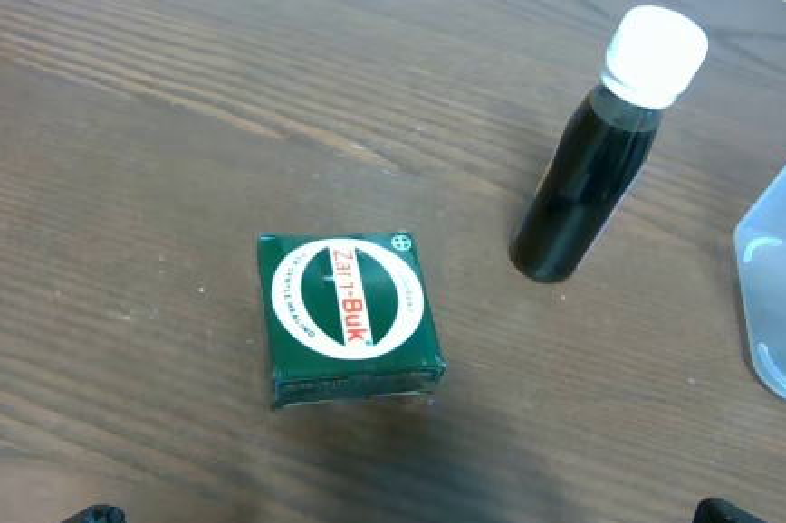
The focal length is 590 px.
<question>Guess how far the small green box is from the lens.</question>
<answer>approx. 207 millimeters</answer>
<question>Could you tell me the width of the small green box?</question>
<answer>approx. 59 millimeters</answer>
